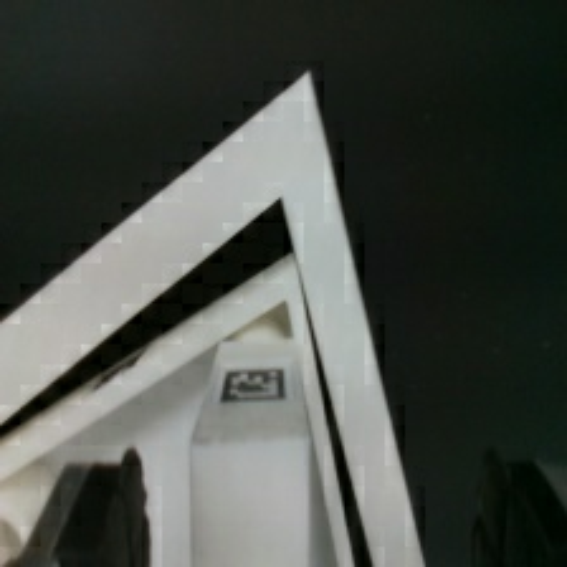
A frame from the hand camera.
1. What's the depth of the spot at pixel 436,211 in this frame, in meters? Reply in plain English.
Seen from the camera, the spot at pixel 436,211 lies at a depth of 0.190 m.
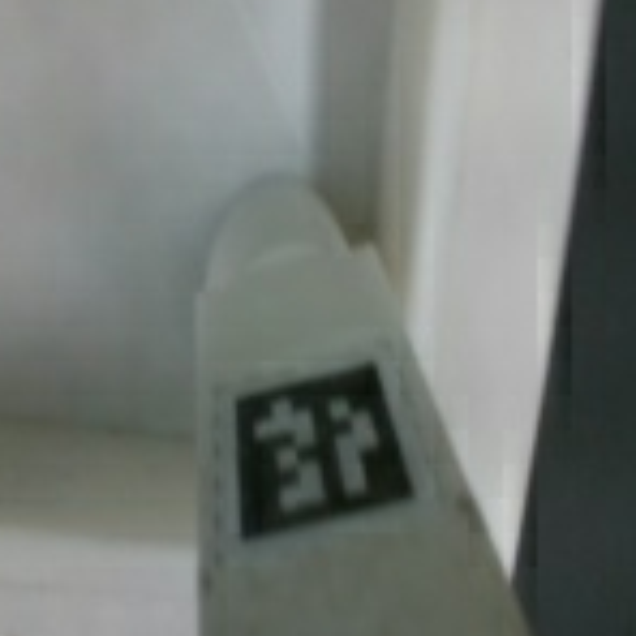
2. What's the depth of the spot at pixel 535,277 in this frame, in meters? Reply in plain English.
Seen from the camera, the spot at pixel 535,277 lies at a depth of 0.129 m.
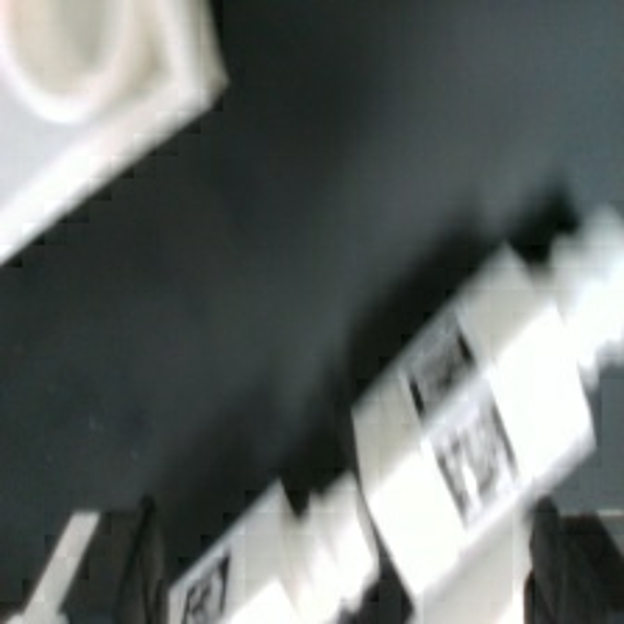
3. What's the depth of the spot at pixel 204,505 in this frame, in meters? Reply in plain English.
Seen from the camera, the spot at pixel 204,505 lies at a depth of 0.165 m.
